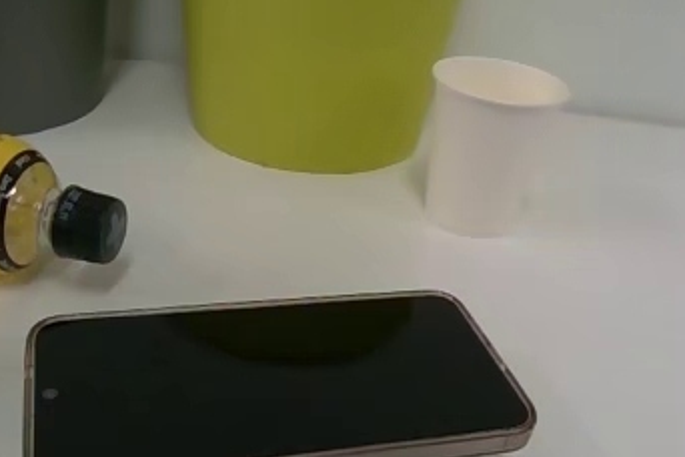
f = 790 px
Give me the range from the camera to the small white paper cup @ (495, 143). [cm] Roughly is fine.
40

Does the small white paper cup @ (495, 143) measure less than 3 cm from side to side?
No

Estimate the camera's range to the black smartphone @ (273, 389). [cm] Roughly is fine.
26

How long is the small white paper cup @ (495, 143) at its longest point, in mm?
99

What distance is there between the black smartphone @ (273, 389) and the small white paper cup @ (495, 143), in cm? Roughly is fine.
21

